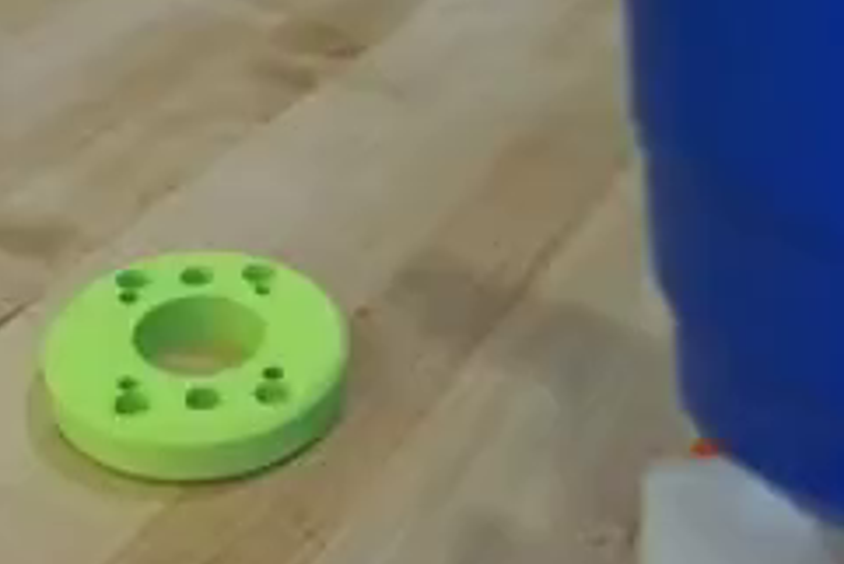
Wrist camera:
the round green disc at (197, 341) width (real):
0.08 m
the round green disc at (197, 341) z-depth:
0.40 m
